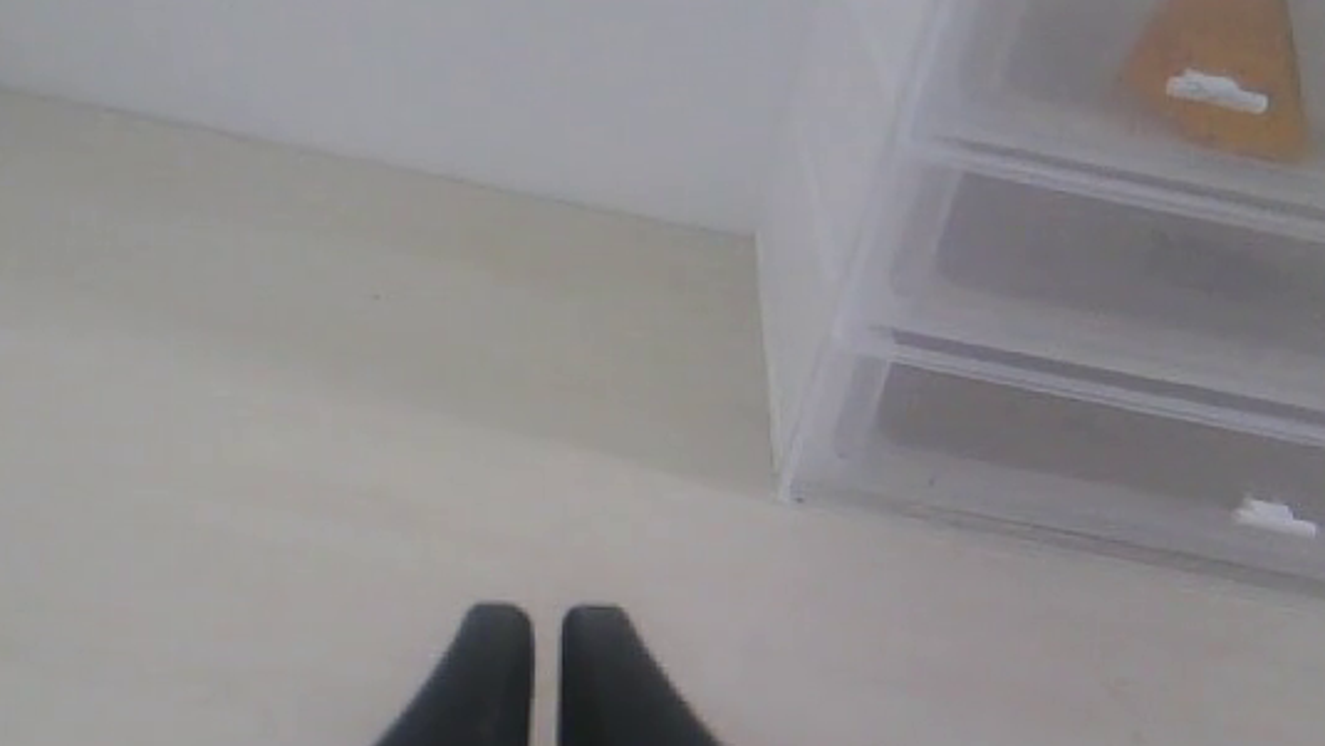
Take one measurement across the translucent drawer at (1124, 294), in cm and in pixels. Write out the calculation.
Real size ≈ 5.8 cm
Edges: (1111, 368), (1141, 210)
Size in the image = √((1141 − 1111)² + (368 − 210)²) = 161 px
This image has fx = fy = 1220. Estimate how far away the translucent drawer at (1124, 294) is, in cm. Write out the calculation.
Distance = focal length × real size ÷ size in the image = 1220 × 5.8 ÷ 161 = 44.0 cm
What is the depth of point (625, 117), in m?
0.64
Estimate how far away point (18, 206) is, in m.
0.57
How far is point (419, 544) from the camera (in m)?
0.41
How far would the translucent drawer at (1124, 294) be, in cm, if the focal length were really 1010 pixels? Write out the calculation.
Distance = focal length × real size ÷ size in the image = 1010 × 5.8 ÷ 161 = 36.4 cm
